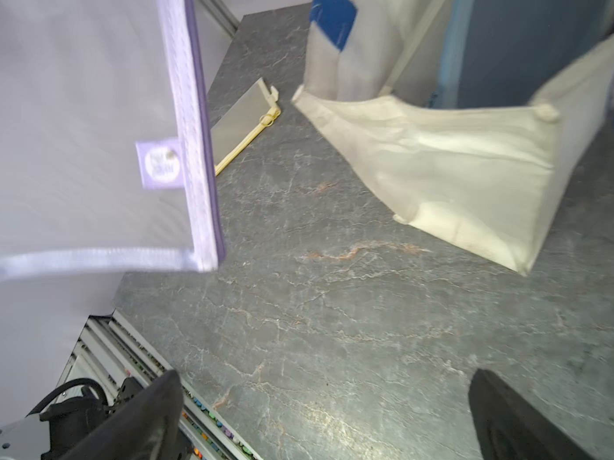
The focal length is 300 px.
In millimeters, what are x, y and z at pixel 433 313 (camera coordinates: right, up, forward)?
(142, -86, 323)

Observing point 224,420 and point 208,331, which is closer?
point 224,420

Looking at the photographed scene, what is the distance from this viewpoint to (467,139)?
0.541 feet

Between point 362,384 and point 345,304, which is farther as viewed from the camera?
point 345,304

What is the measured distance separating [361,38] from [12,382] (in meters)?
0.84

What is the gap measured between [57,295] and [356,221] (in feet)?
2.03

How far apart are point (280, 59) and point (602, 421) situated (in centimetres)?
66.4

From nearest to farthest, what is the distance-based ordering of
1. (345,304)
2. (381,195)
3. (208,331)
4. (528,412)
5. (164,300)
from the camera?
(528,412) < (381,195) < (345,304) < (208,331) < (164,300)

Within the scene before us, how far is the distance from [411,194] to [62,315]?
2.374ft

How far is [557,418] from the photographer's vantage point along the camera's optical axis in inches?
9.82

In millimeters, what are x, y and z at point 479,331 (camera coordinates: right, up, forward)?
(178, -96, 297)

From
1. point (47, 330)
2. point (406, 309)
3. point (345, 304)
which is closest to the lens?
point (406, 309)

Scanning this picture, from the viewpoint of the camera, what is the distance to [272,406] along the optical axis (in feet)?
1.30

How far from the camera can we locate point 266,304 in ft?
1.46

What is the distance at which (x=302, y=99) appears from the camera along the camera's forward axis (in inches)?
7.48

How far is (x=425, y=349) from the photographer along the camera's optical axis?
31.8 cm

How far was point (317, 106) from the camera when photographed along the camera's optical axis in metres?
0.19

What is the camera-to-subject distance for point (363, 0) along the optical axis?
0.805 ft

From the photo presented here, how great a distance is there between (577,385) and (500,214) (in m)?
0.16

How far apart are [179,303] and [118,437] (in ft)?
1.68

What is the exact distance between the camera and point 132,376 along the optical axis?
55.3 centimetres

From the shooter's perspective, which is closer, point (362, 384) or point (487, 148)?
point (487, 148)

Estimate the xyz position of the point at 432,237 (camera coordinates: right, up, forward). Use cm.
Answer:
(15.1, -0.7, 34.6)
